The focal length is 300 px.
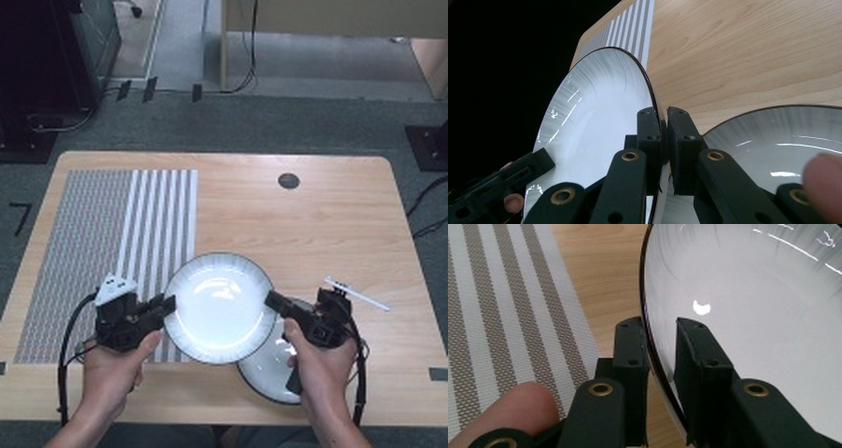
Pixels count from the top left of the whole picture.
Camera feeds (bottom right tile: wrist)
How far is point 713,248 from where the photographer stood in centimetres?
17.7

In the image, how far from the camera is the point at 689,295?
155 millimetres

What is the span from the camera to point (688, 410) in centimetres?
8.3

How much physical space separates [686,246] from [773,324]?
0.068 meters

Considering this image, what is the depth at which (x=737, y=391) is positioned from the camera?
0.070m

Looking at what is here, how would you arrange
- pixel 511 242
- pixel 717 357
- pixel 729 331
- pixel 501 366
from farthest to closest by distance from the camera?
1. pixel 511 242
2. pixel 501 366
3. pixel 729 331
4. pixel 717 357

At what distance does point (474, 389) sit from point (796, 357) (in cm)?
18.7

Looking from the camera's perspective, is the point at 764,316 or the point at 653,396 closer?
the point at 764,316

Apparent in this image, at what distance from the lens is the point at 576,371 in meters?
0.202

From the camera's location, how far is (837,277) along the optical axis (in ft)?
0.629

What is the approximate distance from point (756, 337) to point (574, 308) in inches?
5.30

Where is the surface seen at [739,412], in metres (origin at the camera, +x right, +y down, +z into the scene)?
(0.021, 0.017, 0.066)

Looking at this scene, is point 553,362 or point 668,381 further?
point 553,362

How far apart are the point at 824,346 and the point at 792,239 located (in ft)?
0.236

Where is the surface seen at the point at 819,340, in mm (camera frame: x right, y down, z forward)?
(105, 3, 182)

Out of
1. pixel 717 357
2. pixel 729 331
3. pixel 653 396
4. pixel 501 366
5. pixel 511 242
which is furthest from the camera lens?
pixel 511 242

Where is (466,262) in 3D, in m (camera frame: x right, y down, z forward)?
(-0.132, -0.054, 0.211)

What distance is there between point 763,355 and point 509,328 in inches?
6.37

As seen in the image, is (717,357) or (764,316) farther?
(764,316)

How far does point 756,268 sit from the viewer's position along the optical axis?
0.187 metres

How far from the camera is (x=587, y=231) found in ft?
0.924

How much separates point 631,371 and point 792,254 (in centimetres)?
16.8

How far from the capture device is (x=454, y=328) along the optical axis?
0.184 meters
